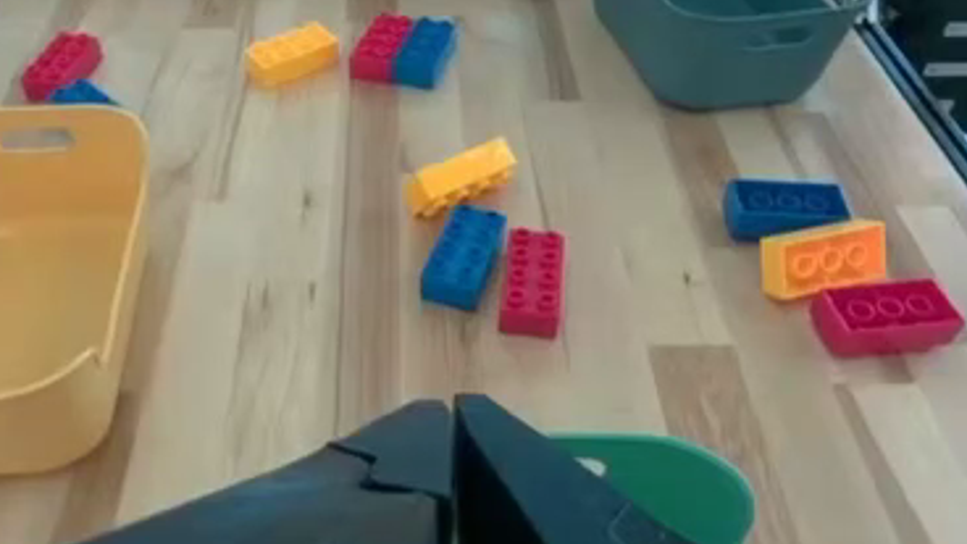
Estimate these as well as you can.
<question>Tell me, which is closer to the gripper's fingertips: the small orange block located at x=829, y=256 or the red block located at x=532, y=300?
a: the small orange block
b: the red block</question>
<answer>b</answer>
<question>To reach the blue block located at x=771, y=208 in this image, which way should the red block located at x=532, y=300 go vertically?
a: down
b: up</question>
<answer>b</answer>
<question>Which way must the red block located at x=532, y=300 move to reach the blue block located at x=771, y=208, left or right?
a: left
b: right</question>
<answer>b</answer>
